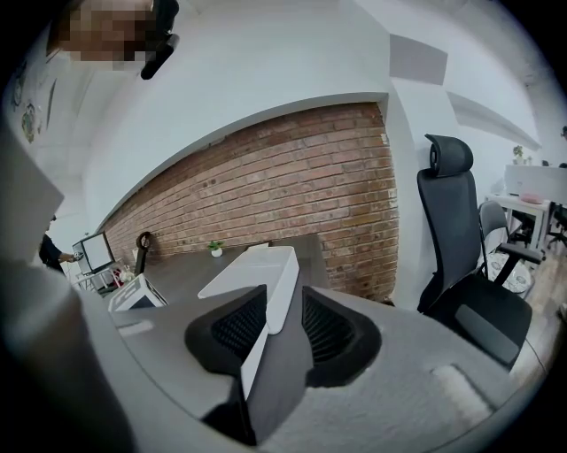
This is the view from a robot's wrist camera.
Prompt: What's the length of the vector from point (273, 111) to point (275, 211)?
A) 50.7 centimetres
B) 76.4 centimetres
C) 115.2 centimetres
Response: A)

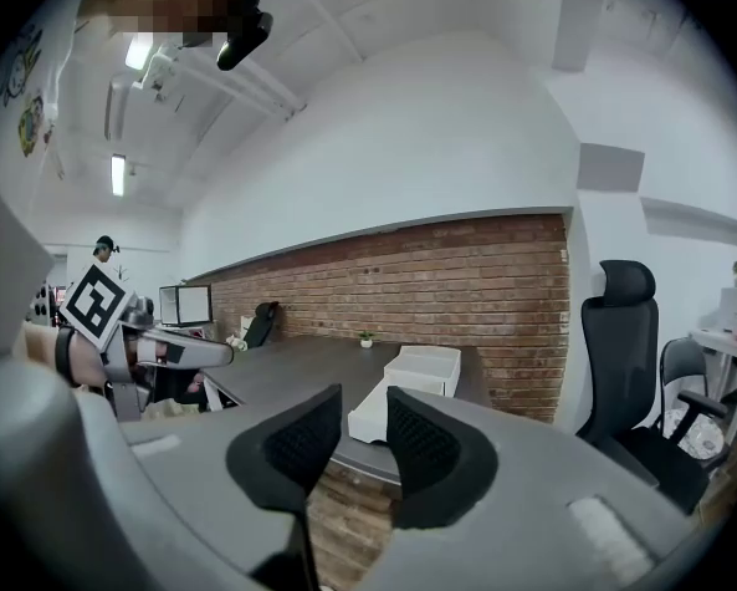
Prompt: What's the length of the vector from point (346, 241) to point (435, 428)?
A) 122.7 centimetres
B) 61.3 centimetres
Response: A)

